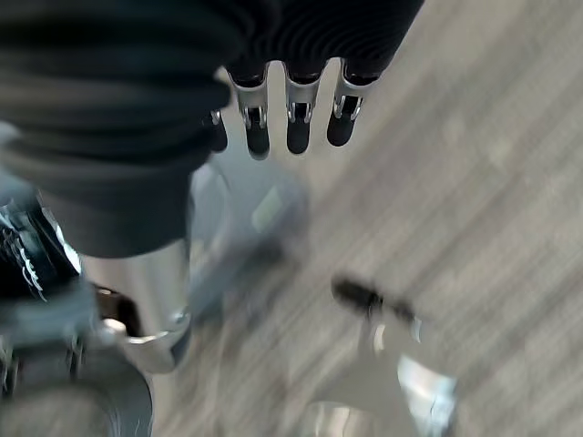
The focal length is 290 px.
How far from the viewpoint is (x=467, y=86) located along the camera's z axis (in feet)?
2.057

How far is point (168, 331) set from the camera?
0.401 ft

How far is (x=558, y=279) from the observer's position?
0.521 m

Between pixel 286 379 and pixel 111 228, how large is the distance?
0.728m

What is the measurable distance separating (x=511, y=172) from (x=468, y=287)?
0.244 m

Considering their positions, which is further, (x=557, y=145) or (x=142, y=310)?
(x=557, y=145)

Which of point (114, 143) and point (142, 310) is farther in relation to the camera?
point (142, 310)

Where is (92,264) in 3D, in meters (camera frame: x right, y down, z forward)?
(-0.056, 0.010, 0.088)

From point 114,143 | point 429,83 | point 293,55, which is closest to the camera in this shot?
point 114,143

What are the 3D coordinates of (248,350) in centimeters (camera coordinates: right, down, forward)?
(-7.7, 31.7, 76.7)

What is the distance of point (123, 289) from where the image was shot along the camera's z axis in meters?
0.096

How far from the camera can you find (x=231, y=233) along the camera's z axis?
508mm

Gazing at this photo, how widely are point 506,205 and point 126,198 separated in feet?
2.309

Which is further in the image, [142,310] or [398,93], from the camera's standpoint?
[398,93]

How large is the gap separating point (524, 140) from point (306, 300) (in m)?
0.567

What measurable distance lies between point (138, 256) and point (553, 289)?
709mm

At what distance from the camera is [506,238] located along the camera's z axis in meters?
0.563

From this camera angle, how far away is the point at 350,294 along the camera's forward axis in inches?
26.32

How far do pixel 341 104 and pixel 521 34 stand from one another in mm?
753

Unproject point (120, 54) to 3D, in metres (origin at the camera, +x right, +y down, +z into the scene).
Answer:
(-0.022, -0.026, 0.041)

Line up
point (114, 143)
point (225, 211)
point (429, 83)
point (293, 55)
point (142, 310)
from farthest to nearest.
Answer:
point (429, 83) > point (225, 211) > point (142, 310) > point (293, 55) > point (114, 143)

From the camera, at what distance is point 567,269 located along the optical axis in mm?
517

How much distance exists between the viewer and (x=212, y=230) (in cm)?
47.6
